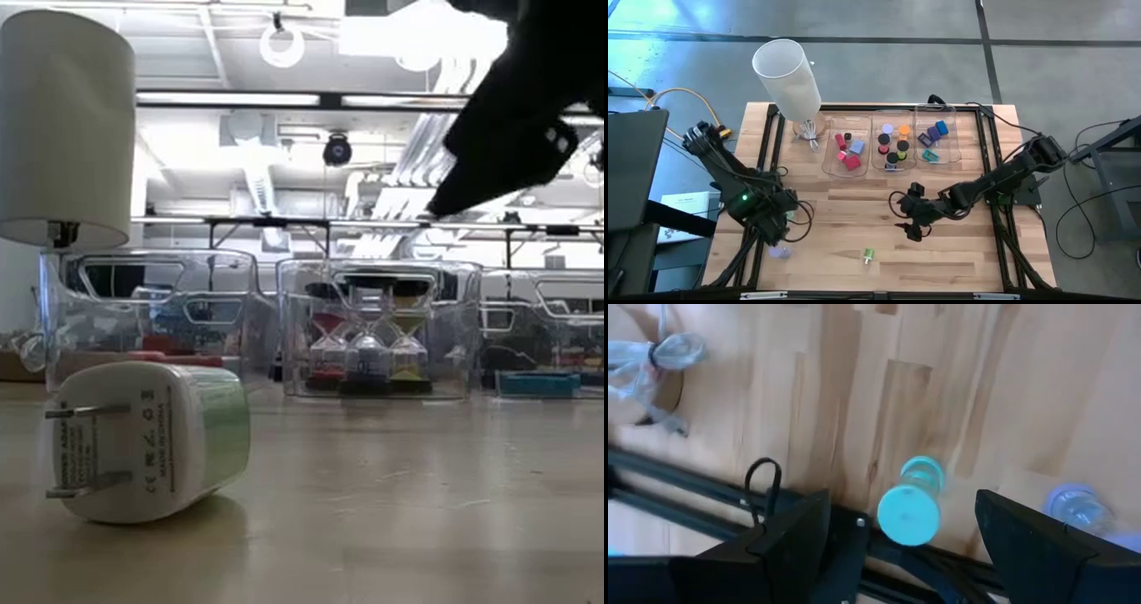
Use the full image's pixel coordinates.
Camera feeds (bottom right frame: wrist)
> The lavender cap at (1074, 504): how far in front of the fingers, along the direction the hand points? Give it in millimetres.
103 millimetres
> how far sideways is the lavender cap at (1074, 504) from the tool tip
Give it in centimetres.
right 15.8 centimetres
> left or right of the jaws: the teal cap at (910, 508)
right
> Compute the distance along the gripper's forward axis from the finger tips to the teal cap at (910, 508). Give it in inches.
2.5 inches
